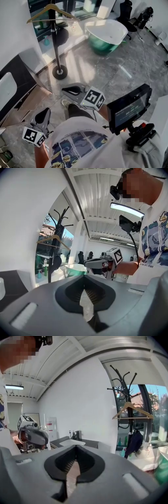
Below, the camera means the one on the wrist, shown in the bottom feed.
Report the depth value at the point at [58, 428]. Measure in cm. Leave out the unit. 130.9
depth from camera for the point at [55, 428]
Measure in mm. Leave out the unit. 1352
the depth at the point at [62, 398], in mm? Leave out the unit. 1218
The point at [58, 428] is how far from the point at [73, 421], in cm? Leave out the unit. 60.2
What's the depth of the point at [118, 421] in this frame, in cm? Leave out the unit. 90.9
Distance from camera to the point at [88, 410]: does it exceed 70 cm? yes
